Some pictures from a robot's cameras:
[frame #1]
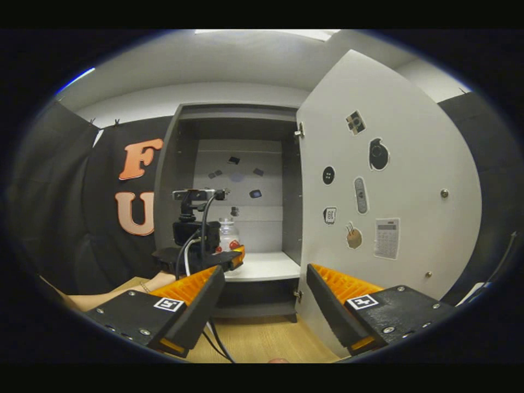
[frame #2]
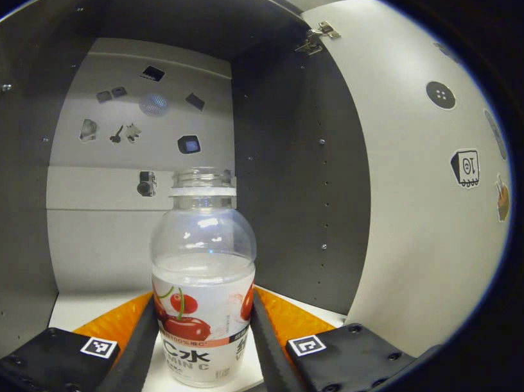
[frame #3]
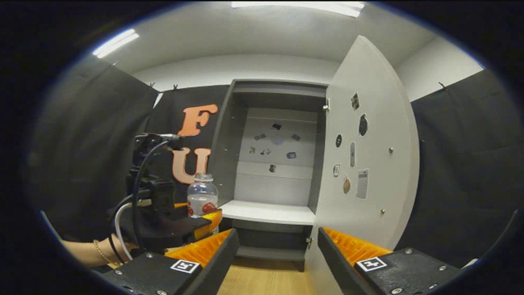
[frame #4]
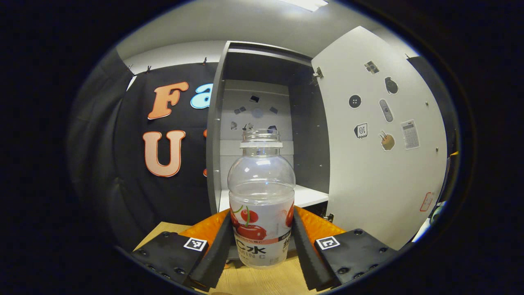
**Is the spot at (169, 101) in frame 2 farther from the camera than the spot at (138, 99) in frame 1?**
No.

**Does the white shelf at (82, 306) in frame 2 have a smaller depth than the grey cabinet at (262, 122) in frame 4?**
Yes.

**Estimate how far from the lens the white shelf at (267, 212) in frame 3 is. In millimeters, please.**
619 millimetres.

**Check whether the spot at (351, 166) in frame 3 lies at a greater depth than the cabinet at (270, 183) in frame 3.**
No.

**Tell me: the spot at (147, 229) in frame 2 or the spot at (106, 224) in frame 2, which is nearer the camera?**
The spot at (106, 224) in frame 2.

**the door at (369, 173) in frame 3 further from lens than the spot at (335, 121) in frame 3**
No.

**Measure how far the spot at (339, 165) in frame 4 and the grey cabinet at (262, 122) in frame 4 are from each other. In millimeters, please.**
417 millimetres.

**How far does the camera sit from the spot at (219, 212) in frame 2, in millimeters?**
109 millimetres.

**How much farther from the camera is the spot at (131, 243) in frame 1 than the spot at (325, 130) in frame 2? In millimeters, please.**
468 millimetres.

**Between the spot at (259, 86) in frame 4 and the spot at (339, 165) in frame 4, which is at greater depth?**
The spot at (259, 86) in frame 4.

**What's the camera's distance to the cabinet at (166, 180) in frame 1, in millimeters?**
400 millimetres.

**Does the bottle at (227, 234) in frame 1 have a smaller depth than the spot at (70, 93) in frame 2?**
No.

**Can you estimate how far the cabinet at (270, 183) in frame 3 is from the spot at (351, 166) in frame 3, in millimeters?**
547 millimetres.

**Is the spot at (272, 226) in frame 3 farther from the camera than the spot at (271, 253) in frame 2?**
Yes.

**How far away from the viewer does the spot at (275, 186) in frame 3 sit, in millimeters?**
790 millimetres.

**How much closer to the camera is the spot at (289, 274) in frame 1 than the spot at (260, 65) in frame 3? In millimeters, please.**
1329 millimetres.

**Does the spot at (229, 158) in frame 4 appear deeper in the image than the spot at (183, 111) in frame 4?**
No.

